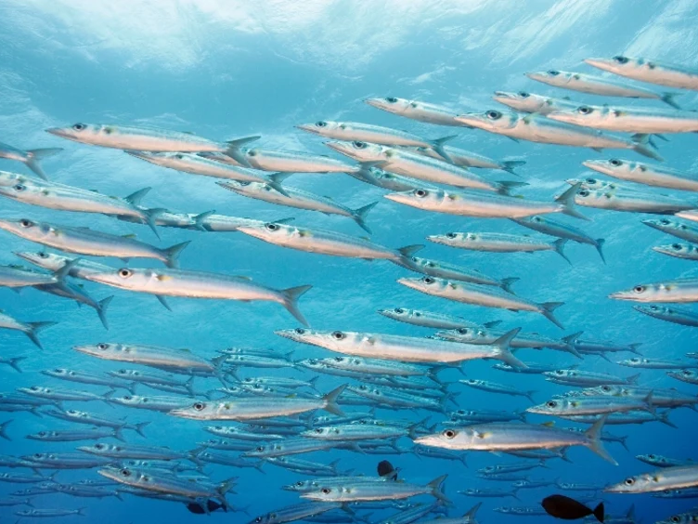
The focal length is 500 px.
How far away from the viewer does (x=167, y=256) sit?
605cm

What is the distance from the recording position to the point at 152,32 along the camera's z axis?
1399cm

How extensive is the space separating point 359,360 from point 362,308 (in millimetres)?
22858

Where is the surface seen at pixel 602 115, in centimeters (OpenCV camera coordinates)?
(258, -149, 514)

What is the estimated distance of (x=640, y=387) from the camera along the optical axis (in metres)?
8.42

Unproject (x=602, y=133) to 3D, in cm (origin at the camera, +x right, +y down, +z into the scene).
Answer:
(284, -144, 566)

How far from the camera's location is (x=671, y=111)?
521 centimetres

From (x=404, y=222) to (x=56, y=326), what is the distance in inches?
885

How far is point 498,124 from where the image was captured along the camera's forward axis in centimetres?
550

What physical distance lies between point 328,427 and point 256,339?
88.2 ft

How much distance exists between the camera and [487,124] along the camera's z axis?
18.0ft

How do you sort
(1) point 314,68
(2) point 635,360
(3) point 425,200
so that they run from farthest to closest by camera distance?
(1) point 314,68 → (2) point 635,360 → (3) point 425,200

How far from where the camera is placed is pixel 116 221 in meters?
21.4

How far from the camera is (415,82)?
52.8 ft

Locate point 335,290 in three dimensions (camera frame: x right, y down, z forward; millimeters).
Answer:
(-774, 1620, 28647)

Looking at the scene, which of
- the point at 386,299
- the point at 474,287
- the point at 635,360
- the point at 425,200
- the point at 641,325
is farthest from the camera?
the point at 641,325

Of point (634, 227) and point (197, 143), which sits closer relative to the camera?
point (197, 143)

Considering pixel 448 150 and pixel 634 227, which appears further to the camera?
pixel 634 227

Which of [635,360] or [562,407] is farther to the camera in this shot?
[635,360]

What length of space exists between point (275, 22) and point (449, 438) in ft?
41.7

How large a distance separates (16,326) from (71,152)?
1195 centimetres

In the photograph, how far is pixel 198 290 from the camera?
199 inches

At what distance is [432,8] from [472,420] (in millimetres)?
11013
